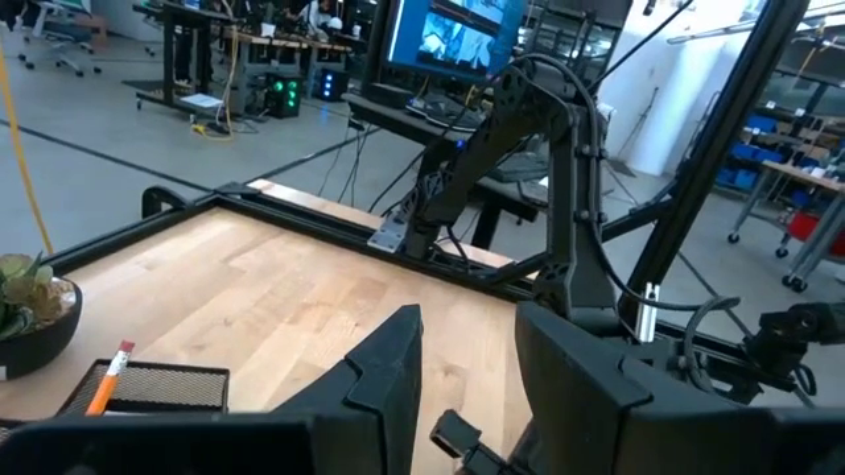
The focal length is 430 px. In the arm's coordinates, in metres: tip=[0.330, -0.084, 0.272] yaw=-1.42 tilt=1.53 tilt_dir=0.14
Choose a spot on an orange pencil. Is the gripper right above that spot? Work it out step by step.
Orange pencil: at (122, 358)
Spot straight below the gripper: below the image
Gap right in the image ≈ -0.156 m
Gap up in the image ≈ 0.110 m
Image right, in the arm's axes = (cos(yaw), sin(yaw)) = (cos(-1.42), sin(-1.42)) = (0.150, -0.989)
Image up, in the arm's axes = (-sin(yaw), cos(yaw)) = (0.989, 0.150)
Move = gap right × image right + gap up × image up = -0.156 × (0.150, -0.989) + 0.110 × (0.989, 0.150) = (0.085, 0.171) m
Target = tip + move = (0.330, -0.084) + (0.085, 0.171) = (0.415, 0.087) m
Distance to move = √(0.085² + 0.171²) = 0.191 m
Lined up (within 0.02 m)? 0.191 ≥ 0.02, so no
